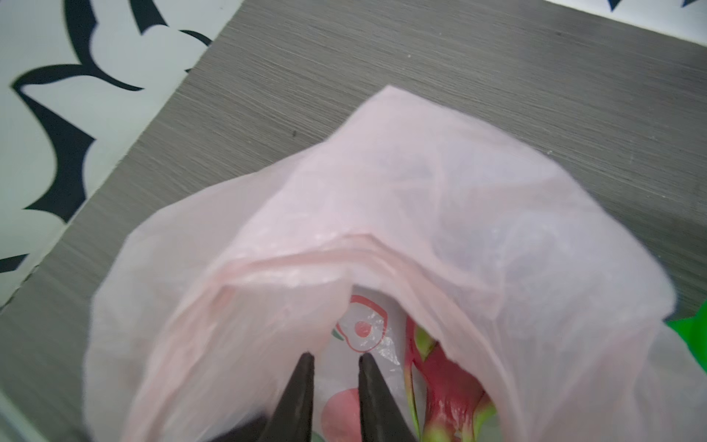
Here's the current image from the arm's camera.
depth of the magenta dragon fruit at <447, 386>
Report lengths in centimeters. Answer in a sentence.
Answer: The scene depth at the magenta dragon fruit at <447, 386> is 18.1cm.
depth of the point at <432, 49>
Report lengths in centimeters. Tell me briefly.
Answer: The scene depth at the point at <432, 49> is 33.7cm.
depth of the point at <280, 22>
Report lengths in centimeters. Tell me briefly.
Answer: The scene depth at the point at <280, 22> is 37.3cm.
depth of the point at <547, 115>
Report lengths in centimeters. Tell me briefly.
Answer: The scene depth at the point at <547, 115> is 29.6cm.
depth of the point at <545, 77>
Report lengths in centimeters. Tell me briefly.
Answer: The scene depth at the point at <545, 77> is 31.0cm.
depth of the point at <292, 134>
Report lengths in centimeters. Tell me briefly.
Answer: The scene depth at the point at <292, 134> is 31.7cm.
